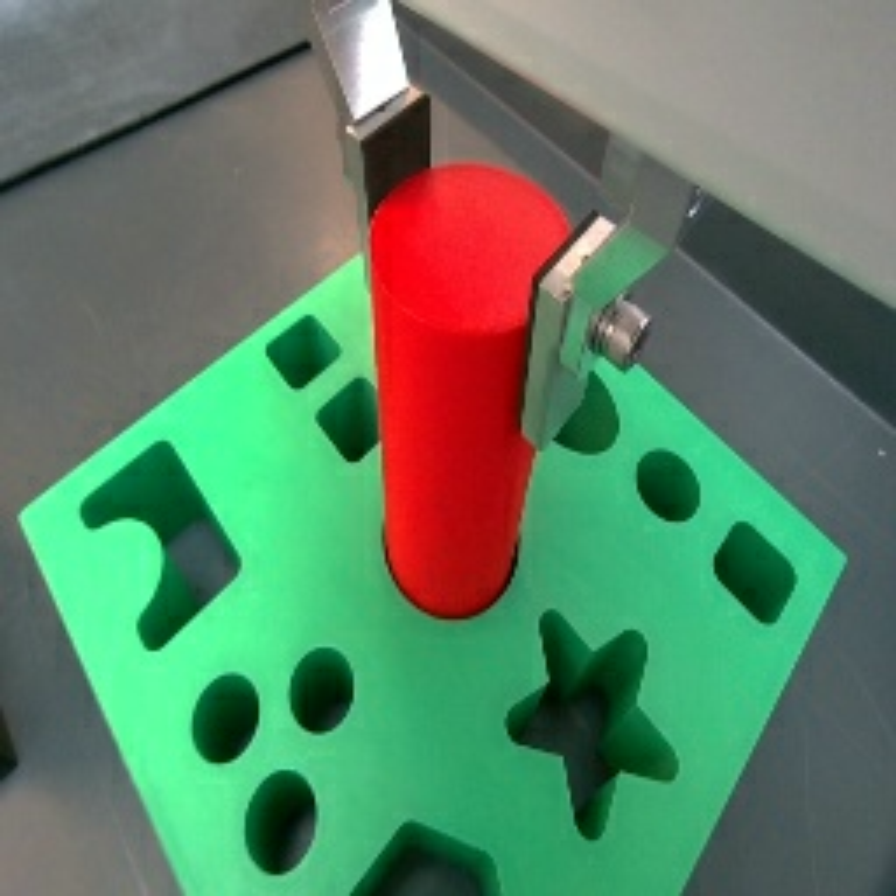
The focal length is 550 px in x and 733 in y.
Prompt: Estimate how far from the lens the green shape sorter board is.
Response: 17.7 centimeters from the camera.

